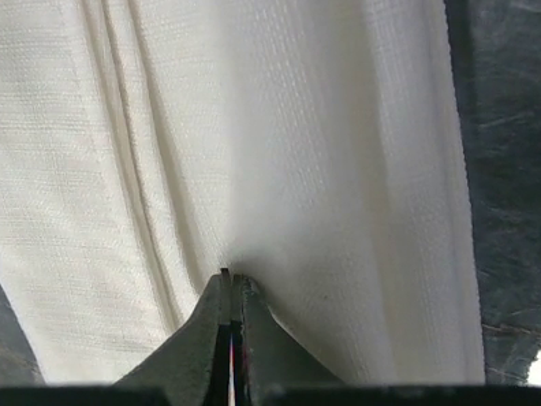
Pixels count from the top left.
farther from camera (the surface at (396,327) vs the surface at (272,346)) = surface at (396,327)
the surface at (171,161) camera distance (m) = 0.137
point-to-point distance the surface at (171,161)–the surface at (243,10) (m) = 0.046
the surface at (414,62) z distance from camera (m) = 0.098
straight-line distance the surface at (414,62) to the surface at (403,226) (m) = 0.032
